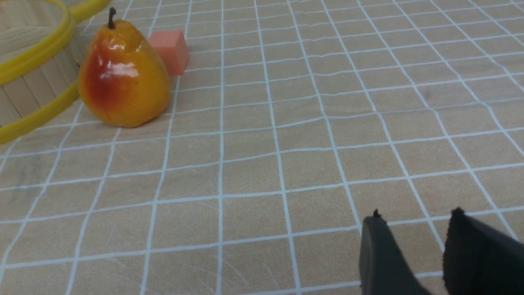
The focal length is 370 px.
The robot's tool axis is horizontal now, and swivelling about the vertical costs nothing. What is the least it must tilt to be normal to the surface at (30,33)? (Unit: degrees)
89°
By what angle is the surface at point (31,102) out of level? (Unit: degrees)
87°
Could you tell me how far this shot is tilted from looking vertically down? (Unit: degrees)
48°
